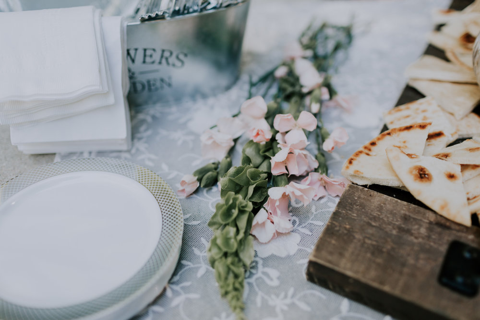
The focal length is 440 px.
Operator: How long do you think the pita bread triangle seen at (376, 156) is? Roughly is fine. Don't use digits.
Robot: Ten centimetres.
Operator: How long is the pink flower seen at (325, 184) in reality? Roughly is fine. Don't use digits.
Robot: Five centimetres.
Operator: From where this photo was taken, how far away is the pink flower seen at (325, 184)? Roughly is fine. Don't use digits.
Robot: Forty-nine centimetres.
